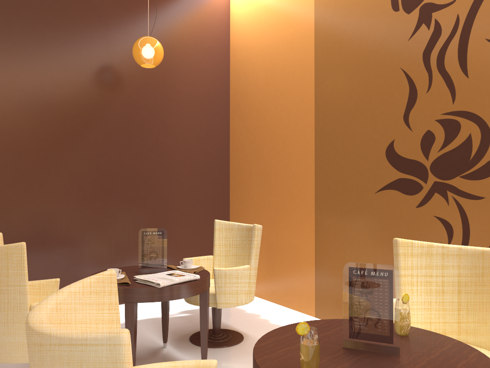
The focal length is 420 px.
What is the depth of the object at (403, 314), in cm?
181.9
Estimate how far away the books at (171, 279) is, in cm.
291.5
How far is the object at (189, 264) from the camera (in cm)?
333.0
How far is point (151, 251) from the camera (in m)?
3.157
